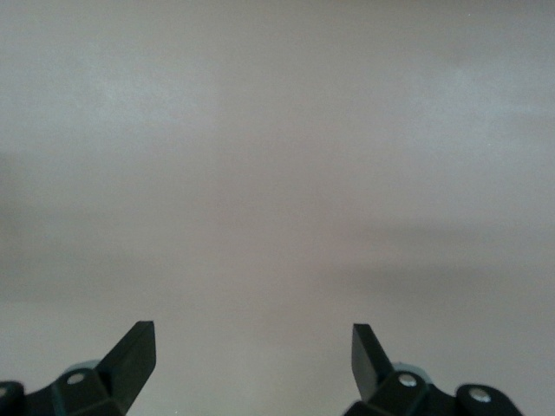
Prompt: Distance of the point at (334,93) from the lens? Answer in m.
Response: 0.507 metres

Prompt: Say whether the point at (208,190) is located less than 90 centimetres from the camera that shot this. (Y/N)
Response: Y

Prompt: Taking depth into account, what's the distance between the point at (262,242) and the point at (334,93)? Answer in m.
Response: 0.259 metres

